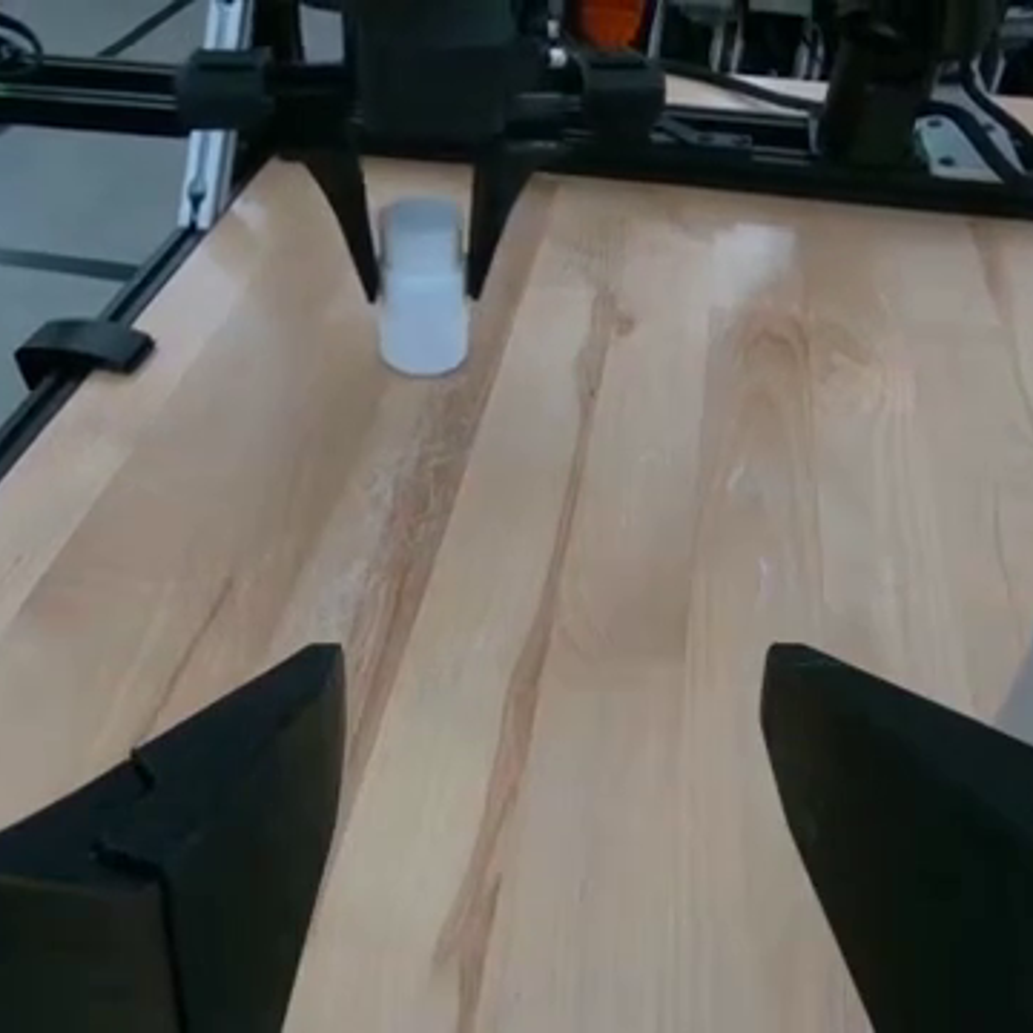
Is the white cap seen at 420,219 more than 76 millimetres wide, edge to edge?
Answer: No.
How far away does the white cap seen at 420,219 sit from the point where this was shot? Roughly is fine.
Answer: 37 centimetres.
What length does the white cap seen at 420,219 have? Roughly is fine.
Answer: Roughly 8 centimetres at its longest.
